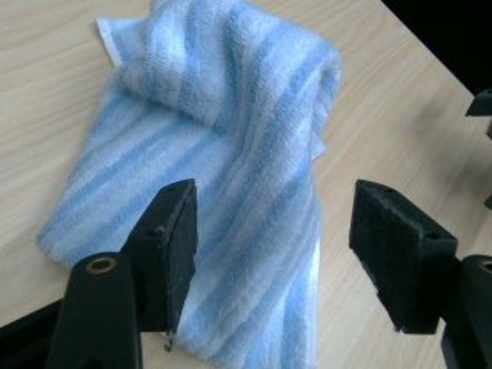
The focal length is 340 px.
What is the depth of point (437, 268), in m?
0.070
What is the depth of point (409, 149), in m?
0.289
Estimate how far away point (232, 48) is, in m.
0.142
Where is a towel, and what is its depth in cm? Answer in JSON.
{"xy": [220, 93], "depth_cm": 15.1}
